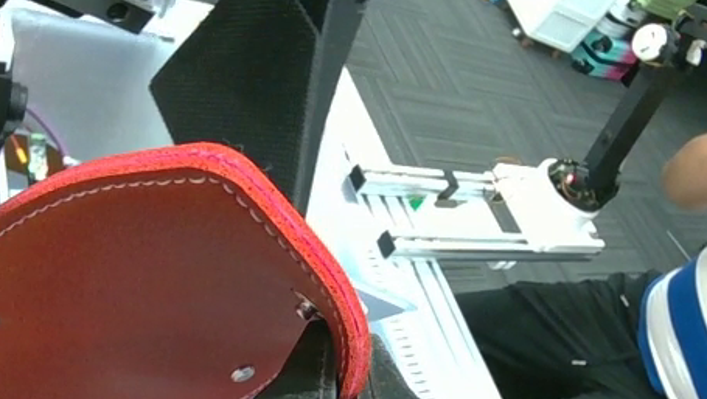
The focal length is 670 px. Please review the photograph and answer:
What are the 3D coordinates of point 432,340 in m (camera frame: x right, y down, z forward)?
(0.094, 0.168, 0.786)

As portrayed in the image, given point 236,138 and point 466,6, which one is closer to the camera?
point 236,138

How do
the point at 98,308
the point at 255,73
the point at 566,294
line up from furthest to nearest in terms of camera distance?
the point at 566,294
the point at 255,73
the point at 98,308

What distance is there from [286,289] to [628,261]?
3034 millimetres

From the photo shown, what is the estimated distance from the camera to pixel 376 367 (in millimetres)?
110

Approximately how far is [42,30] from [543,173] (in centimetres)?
69.3

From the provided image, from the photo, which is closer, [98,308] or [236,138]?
[98,308]

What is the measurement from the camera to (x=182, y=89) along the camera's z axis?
0.186 m

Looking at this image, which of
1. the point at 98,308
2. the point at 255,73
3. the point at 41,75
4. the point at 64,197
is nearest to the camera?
the point at 64,197

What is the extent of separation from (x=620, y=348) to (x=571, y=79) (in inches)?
124.29

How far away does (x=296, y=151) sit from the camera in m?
0.159

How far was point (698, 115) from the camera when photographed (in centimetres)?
462.3

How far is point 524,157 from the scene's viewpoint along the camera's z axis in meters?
3.020

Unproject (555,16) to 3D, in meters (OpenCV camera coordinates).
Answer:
(1.102, -0.995, 3.732)

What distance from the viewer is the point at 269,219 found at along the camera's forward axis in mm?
107

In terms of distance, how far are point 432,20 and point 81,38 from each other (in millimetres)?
2810

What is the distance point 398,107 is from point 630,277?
1.733 meters

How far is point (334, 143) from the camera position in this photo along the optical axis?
0.932 metres

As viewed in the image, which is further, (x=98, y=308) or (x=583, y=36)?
(x=583, y=36)

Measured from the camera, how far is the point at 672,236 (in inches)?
128.21

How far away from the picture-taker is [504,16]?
3978 mm

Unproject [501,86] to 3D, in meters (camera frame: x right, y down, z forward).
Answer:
(0.728, -0.554, 3.359)

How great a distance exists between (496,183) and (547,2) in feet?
9.796
